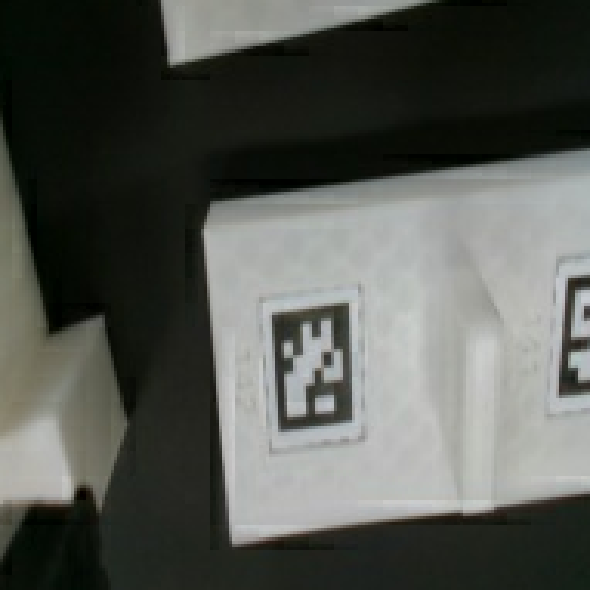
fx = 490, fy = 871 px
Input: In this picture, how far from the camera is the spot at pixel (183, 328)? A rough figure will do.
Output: around 14 centimetres
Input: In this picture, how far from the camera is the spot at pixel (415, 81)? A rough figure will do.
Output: around 12 centimetres
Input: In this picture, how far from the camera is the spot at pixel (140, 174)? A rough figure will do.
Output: around 13 centimetres
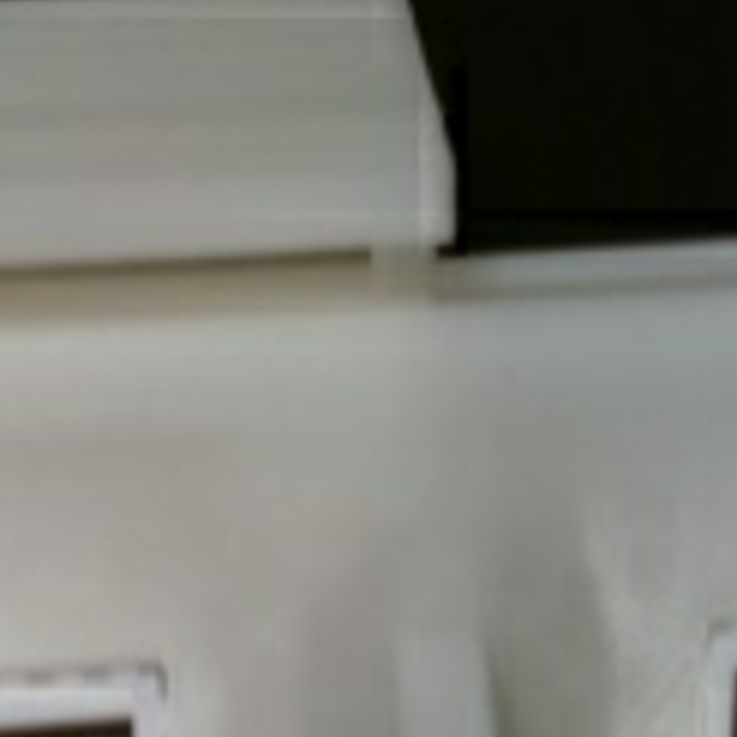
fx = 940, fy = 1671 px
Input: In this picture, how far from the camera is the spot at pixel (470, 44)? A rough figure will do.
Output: around 13 centimetres
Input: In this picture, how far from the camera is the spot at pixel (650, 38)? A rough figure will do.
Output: around 13 centimetres
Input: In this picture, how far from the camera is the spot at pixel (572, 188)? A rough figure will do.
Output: around 13 centimetres
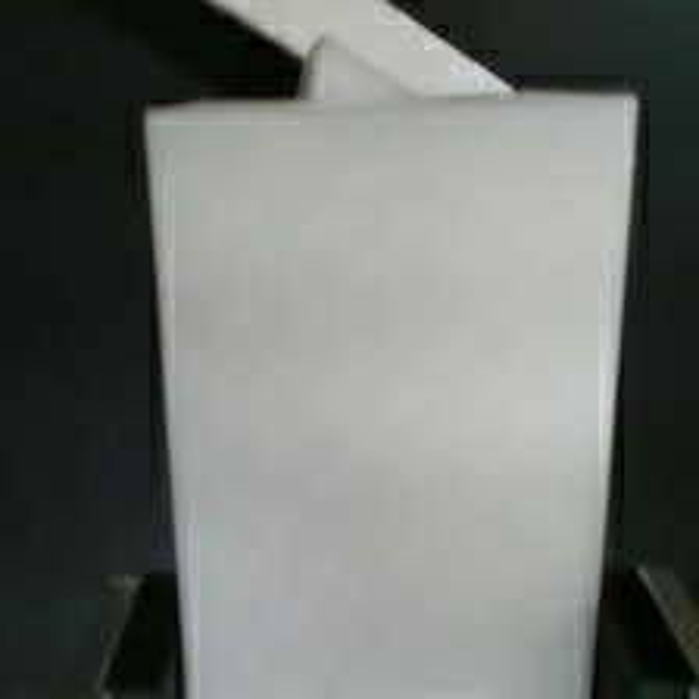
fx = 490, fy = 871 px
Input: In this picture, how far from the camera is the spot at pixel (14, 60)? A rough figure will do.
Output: around 19 centimetres
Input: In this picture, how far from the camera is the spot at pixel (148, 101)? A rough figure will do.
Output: around 20 centimetres
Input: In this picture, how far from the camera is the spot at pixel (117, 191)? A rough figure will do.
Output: around 20 centimetres
